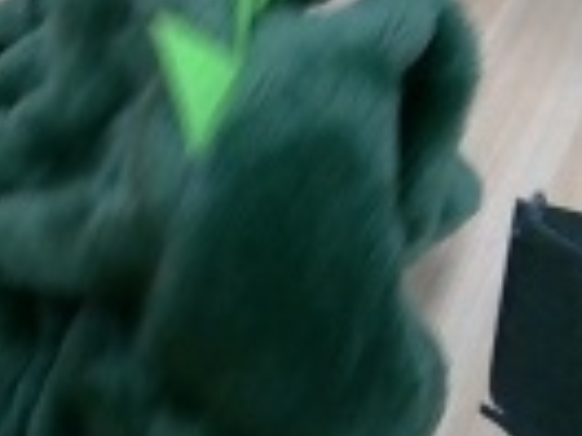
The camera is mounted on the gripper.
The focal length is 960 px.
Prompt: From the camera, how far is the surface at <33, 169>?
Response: 17.7 cm.

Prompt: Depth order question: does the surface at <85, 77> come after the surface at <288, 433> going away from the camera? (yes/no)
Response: Yes.

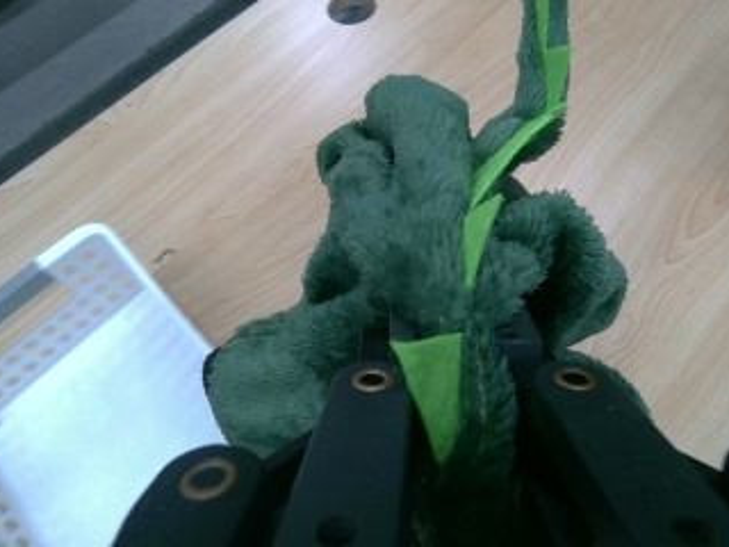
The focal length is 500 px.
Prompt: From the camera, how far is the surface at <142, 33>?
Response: 137.3 cm.

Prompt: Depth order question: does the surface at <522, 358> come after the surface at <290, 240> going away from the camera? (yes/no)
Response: No.

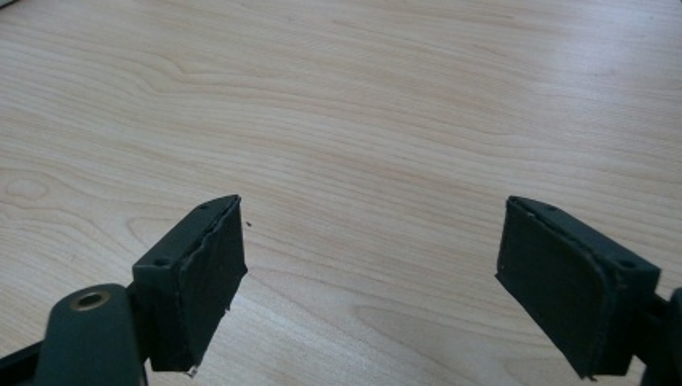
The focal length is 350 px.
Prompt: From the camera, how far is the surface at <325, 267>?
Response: 15.2 cm.

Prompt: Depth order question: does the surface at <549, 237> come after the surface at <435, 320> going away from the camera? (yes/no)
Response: No.

